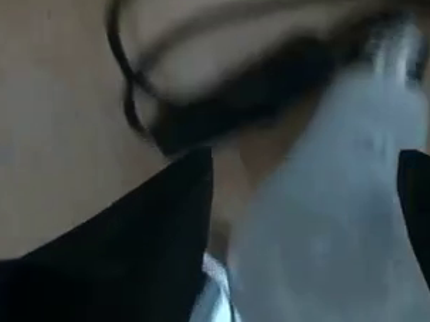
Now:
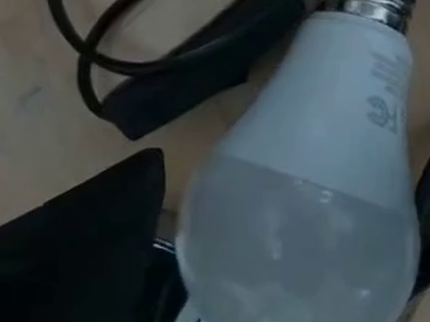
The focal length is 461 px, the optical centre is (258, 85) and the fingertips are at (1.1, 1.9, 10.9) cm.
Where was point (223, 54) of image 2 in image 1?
[254, 92]
